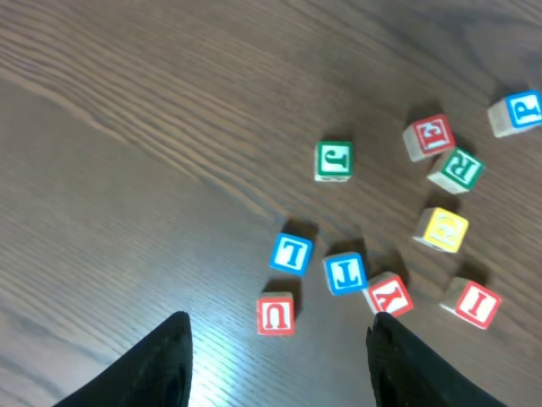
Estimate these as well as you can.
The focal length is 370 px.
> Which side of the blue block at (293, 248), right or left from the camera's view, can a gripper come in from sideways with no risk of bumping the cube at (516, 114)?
Left.
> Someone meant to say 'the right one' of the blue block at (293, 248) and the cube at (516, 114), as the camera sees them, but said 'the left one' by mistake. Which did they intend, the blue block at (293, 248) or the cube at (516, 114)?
The cube.
